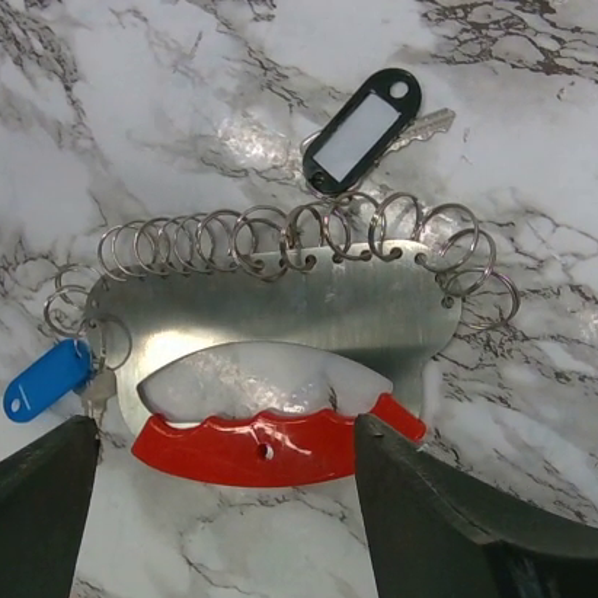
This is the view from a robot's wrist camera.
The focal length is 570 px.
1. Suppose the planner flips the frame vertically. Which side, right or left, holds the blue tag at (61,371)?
left
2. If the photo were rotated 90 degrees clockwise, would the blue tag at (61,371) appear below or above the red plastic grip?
above
